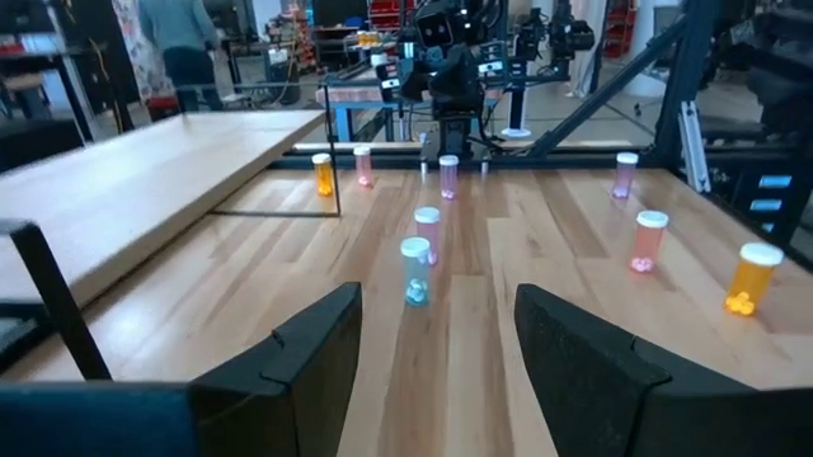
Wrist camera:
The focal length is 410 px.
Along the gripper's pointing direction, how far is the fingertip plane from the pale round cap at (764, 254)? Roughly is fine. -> 0.22 meters.
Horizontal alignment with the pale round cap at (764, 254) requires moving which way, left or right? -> Right.
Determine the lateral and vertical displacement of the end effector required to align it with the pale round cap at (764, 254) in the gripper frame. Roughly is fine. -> 0.28 meters to the right and 0.08 meters down.
